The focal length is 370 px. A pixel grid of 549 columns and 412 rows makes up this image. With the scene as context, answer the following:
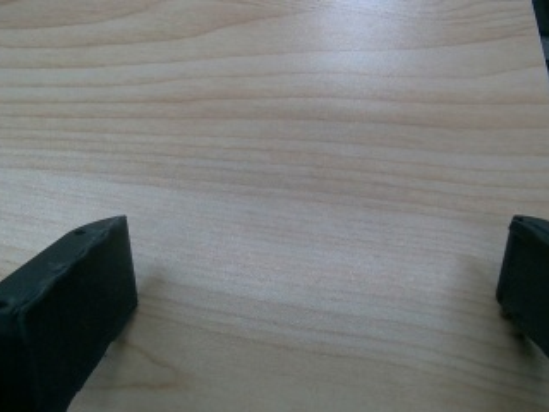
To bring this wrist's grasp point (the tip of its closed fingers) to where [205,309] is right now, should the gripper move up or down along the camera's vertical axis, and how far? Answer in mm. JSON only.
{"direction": "down", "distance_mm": 20}

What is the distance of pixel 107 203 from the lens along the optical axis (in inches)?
4.38

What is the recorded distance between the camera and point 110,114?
126 mm

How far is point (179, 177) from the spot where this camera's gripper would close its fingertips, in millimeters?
43

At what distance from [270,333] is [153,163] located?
0.205 ft

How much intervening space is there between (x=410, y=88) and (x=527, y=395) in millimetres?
96

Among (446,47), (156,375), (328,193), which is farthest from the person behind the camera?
(446,47)

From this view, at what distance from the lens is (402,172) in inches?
4.45

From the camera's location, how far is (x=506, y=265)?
80 mm

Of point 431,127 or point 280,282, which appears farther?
point 431,127

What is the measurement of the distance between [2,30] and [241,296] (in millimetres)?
142

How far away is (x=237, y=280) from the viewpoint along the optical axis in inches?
3.93

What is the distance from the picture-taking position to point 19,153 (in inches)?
4.74

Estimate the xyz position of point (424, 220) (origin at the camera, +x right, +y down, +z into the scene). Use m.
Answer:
(0.043, 0.004, 0.106)

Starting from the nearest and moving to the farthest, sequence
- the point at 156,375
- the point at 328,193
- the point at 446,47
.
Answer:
1. the point at 156,375
2. the point at 328,193
3. the point at 446,47

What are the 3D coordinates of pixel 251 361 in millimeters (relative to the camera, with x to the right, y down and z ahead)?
(-6, 38, 91)

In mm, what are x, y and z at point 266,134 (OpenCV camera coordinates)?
(-2, -23, 121)

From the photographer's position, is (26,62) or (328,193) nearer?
(328,193)

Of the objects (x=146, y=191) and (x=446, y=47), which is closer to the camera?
(x=146, y=191)

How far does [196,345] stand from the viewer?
9.3 centimetres

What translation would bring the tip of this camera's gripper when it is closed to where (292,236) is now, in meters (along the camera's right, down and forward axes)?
(-0.007, 0.002, -0.007)

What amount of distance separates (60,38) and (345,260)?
0.14m

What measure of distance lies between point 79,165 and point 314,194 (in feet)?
0.24

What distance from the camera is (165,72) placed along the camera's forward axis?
13.4cm

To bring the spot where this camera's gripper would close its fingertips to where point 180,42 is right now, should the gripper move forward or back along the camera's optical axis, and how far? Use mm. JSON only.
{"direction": "forward", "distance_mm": 29}

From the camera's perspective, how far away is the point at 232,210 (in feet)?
0.36

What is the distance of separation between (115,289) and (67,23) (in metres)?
0.12
